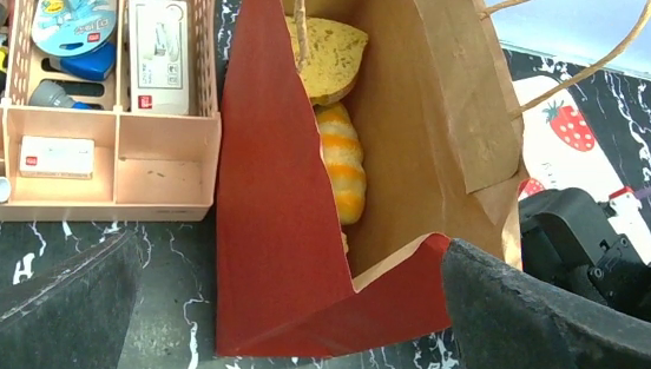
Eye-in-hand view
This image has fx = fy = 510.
The camera sees the spot at (287, 31) at a depth of 266 millimeters.
Of the spot at (518, 337) and the spot at (406, 97), the one in front from the camera's view is the spot at (518, 337).
Looking at the spot at (521, 164) and the spot at (444, 10), what sits nearer the lens is the spot at (521, 164).
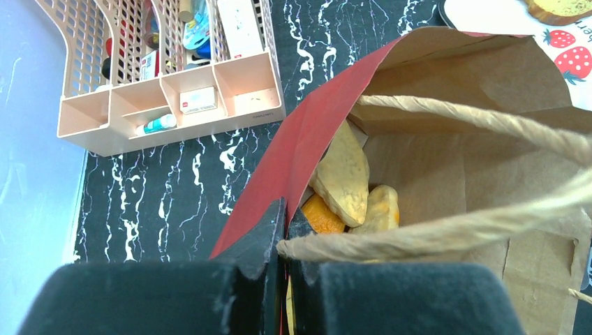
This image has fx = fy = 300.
The camera sees the spot at (273, 190) at a depth of 150 millimeters.
Of the spot at (272, 218) and the spot at (150, 258), the one in front from the camera's view is the spot at (272, 218).
Looking at the spot at (189, 15) and the spot at (574, 83), what sits nearer the lens is the spot at (574, 83).
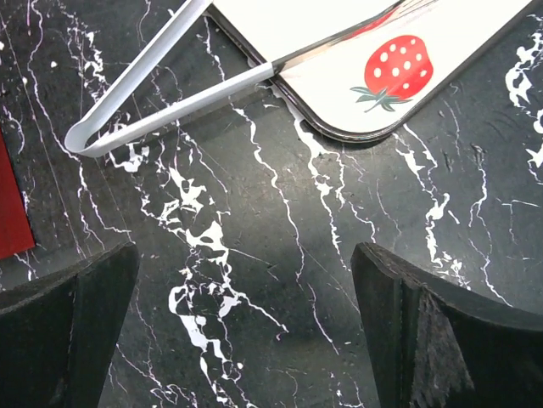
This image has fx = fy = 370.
The camera sees the spot at (298, 51) at a depth of 255 millimeters.
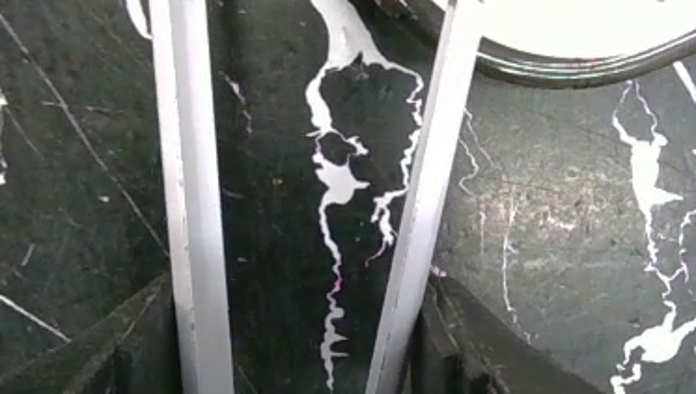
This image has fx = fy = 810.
The camera sees the spot at (15, 118) at a depth of 167 millimeters.
